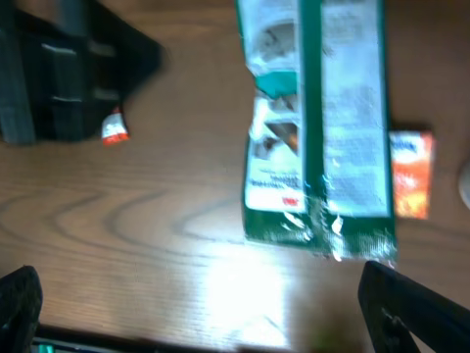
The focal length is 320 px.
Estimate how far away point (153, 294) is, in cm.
41.0
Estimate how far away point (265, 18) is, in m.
0.31
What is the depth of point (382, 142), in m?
0.28
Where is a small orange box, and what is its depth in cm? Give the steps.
Pixel: (410, 143)
Edges: (412, 131), (412, 217)
Apparent size = 217 - 131 = 86 px
Actual size ≈ 7.6 cm
Distance from the camera = focal length · actual size / apparent size = 320 · 7.6 / 86 = 28.3 cm
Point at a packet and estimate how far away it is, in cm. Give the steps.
Pixel: (317, 194)
Edges: (248, 132), (386, 127)
Apparent size = √((386 - 248)² + (132 - 127)²) = 138 px
Actual size ≈ 12.2 cm
Distance from the camera = focal length · actual size / apparent size = 320 · 12.2 / 138 = 28.3 cm
